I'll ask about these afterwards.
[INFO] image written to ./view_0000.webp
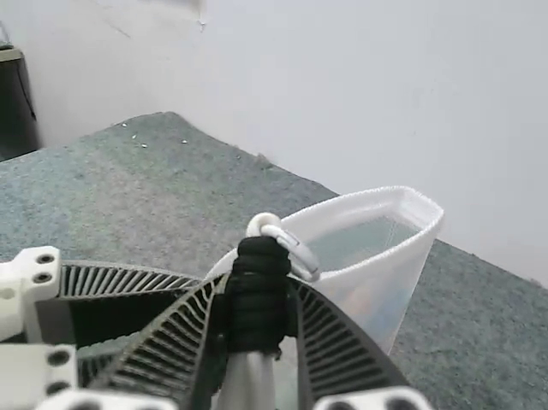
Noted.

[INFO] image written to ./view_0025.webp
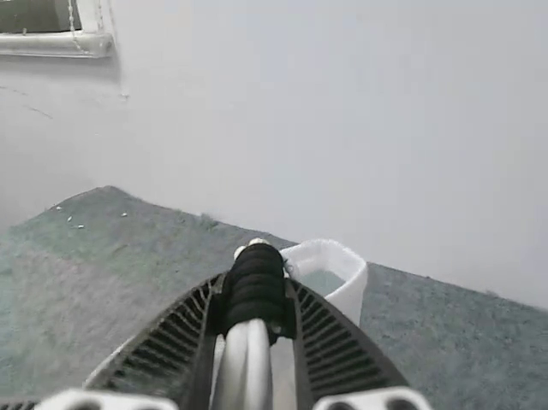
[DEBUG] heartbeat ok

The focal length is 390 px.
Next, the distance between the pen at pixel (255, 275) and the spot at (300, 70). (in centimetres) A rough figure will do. 40 cm
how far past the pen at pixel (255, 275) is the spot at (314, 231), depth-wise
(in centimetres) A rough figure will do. 45 cm
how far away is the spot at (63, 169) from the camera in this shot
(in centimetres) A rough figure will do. 80 cm
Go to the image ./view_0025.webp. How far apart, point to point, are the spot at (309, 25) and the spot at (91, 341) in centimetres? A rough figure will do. 44 cm
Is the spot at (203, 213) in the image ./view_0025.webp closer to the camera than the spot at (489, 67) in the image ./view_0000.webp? No
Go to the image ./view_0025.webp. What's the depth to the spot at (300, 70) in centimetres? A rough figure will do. 47 cm
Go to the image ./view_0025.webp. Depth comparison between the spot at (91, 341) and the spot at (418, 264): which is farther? The spot at (418, 264)
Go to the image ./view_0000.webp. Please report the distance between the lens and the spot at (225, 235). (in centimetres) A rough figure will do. 49 cm
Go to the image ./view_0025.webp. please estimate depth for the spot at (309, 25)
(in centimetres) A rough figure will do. 45 cm
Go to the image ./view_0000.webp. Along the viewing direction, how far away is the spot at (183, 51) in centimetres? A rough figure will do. 69 cm
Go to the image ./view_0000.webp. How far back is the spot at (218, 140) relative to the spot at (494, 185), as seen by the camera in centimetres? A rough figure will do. 24 cm
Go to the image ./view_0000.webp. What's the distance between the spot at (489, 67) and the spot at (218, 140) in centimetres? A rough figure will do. 45 cm
